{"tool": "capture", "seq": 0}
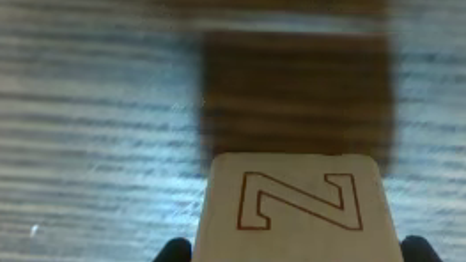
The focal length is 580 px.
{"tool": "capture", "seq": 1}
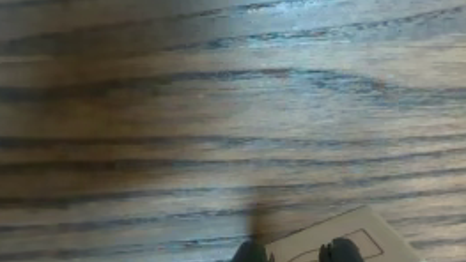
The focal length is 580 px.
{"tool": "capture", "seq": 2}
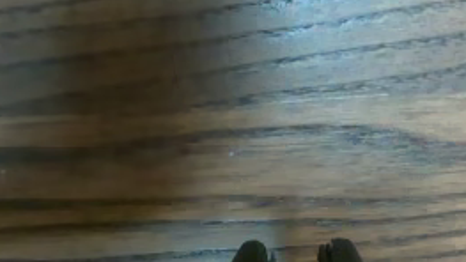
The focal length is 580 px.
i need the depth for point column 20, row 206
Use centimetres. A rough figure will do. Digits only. 12
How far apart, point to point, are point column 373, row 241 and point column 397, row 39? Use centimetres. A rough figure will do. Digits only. 4
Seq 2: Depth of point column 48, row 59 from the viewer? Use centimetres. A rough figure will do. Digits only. 11
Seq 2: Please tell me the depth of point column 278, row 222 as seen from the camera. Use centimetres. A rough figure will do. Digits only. 12
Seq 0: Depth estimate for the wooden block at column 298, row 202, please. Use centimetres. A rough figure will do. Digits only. 9
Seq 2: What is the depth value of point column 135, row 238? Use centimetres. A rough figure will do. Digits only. 12
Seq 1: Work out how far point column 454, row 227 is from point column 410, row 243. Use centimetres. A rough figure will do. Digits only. 1
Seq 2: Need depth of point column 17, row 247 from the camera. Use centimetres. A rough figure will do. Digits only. 12
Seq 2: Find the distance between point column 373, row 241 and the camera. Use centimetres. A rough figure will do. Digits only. 12
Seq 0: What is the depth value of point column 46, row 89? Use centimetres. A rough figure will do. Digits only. 10
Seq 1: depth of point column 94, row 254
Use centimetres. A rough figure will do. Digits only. 13
